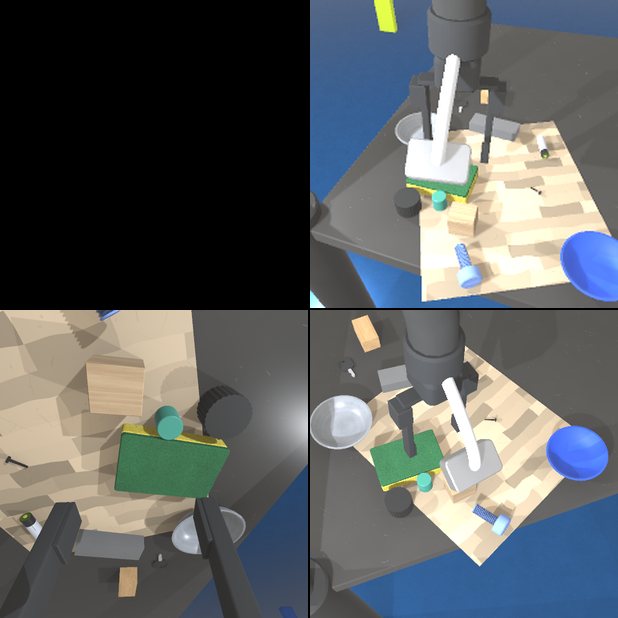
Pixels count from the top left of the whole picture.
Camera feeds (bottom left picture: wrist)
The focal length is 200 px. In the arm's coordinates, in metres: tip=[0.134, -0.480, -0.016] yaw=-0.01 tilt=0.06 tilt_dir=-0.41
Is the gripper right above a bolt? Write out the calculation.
Bolt: pixel (15, 462)
Where the gripper would land: (135, 441)
Gap right in the image ≈ -0.125 m
Gap up in the image ≈ -0.028 m
Image right, in the arm's axes = (cos(yaw), sin(yaw)) = (cos(-0.01), sin(-0.01)) = (1.000, -0.010)
Image up, in the arm's axes = (-sin(yaw), cos(yaw)) = (0.010, 1.000)
Move = gap right * image right + gap up * image up = -0.125 * (1.000, -0.010) + (-0.028) * (0.010, 1.000) = (-0.125, -0.027) m
Goal = tip + move = (0.134, -0.480) + (-0.125, -0.027) = (0.009, -0.507) m
Distance to move = sqrt((-0.125)^2 + (-0.027)^2) = 0.128 m
Lined up (within 0.02 m)? 0.128 >= 0.02, so no
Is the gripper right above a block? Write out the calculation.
Block: pixel (115, 385)
Where the gripper would land: (135, 441)
Gap right in the image ≈ -0.010 m
Gap up in the image ≈ 0.051 m
Image right, in the arm's axes = (cos(yaw), sin(yaw)) = (cos(-0.01), sin(-0.01)) = (1.000, -0.010)
Image up, in the arm's axes = (-sin(yaw), cos(yaw)) = (0.010, 1.000)
Move = gap right * image right + gap up * image up = -0.010 * (1.000, -0.010) + 0.051 * (0.010, 1.000) = (-0.009, 0.051) m
Goal = tip + move = (0.134, -0.480) + (-0.009, 0.051) = (0.125, -0.429) m
Distance to move = sqrt((-0.009)^2 + 0.051^2) = 0.052 m
Lined up (within 0.02 m)? 0.052 >= 0.02, so no
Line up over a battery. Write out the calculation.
Battery: pixel (31, 524)
Where the gripper would land: (135, 441)
Gap right in the image ≈ -0.140 m
Gap up in the image ≈ -0.117 m
Image right, in the arm's axes = (cos(yaw), sin(yaw)) = (cos(-0.01), sin(-0.01)) = (1.000, -0.010)
Image up, in the arm's axes = (-sin(yaw), cos(yaw)) = (0.010, 1.000)
Move = gap right * image right + gap up * image up = -0.140 * (1.000, -0.010) + (-0.117) * (0.010, 1.000) = (-0.141, -0.116) m
Goal = tip + move = (0.134, -0.480) + (-0.141, -0.116) = (-0.007, -0.596) m
Distance to move = sqrt((-0.141)^2 + (-0.116)^2) = 0.183 m
Lined up before moving (within 0.02 m)? 0.183 >= 0.02, so no
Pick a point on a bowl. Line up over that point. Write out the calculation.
Bowl: pixel (189, 535)
Where the gripper would land: (135, 441)
Gap right in the image ≈ 0.069 m
Gap up in the image ≈ -0.180 m
Image right, in the arm's axes = (cos(yaw), sin(yaw)) = (cos(-0.01), sin(-0.01)) = (1.000, -0.010)
Image up, in the arm's axes = (-sin(yaw), cos(yaw)) = (0.010, 1.000)
Move = gap right * image right + gap up * image up = 0.069 * (1.000, -0.010) + (-0.180) * (0.010, 1.000) = (0.067, -0.181) m
Goal = tip + move = (0.134, -0.480) + (0.067, -0.181) = (0.201, -0.661) m
Distance to move = sqrt(0.067^2 + (-0.181)^2) = 0.193 m
Lined up before moving (within 0.02 m)? 0.193 >= 0.02, so no
